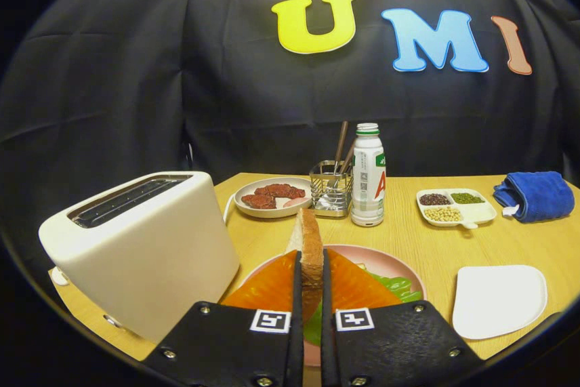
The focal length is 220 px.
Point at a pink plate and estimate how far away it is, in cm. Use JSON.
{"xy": [396, 264], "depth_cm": 23.8}
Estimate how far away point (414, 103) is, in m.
0.624
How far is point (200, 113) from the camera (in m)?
0.820
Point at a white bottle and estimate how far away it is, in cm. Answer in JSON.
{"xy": [368, 176], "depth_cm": 35.9}
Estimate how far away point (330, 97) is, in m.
0.686
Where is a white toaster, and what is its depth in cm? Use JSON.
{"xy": [145, 244], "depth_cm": 12.1}
